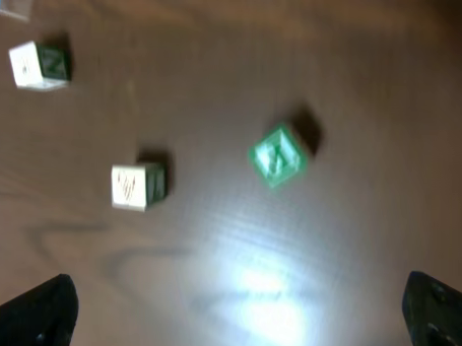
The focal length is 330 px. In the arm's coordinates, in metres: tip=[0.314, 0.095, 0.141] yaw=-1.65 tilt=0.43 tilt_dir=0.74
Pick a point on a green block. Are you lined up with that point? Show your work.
Green block: at (278, 155)
Spot straight below the gripper: (302, 202)
Error right in the image ≈ -0.012 m
Error up in the image ≈ 0.034 m
Image right, in the arm's axes = (cos(yaw), sin(yaw)) = (cos(-1.65), sin(-1.65)) = (-0.079, -0.997)
Image up, in the arm's axes = (-sin(yaw), cos(yaw)) = (0.997, -0.079)
Move = error right × image right + error up × image up = -0.012 × (-0.079, -0.997) + 0.034 × (0.997, -0.079) = (0.035, 0.009) m
Goal = tip + move = (0.314, 0.095) + (0.035, 0.009) = (0.349, 0.104) m
Distance to move = √(0.035² + 0.009²) = 0.036 m
Lined up (within 0.02 m)? 0.036 ≥ 0.02, so no
